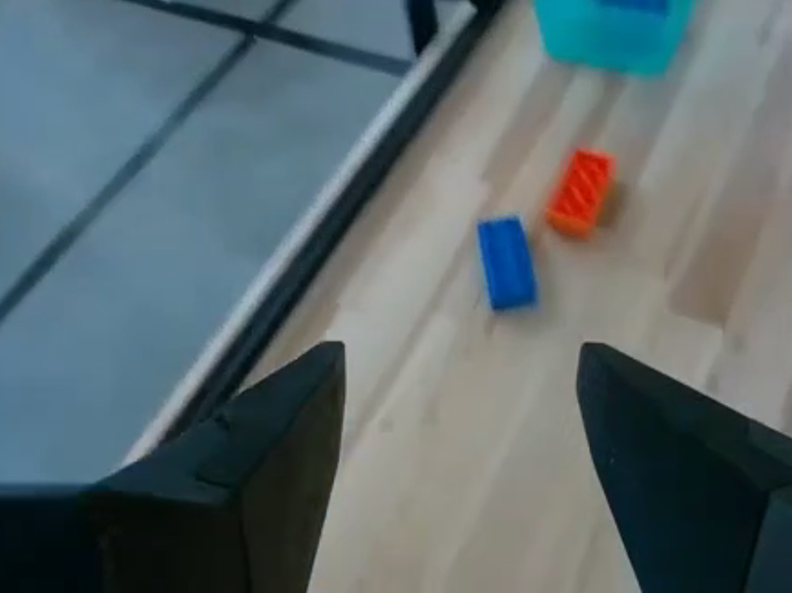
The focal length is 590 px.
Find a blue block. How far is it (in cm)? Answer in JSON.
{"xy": [506, 254], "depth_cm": 40.8}
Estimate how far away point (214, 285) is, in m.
1.596
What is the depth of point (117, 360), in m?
1.537
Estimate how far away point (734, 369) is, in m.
0.359
